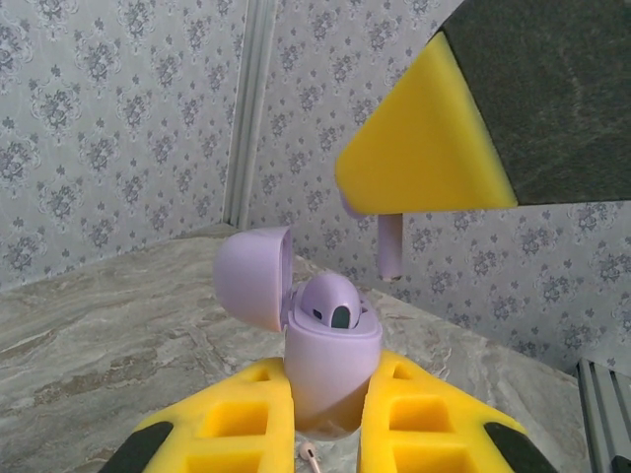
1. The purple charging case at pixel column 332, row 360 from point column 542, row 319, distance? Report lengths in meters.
around 0.698 m
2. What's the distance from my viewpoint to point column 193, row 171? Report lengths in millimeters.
around 762 mm
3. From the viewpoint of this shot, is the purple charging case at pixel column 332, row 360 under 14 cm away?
yes
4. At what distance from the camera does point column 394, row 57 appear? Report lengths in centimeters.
around 66.4 cm
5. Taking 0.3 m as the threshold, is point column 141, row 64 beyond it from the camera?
yes
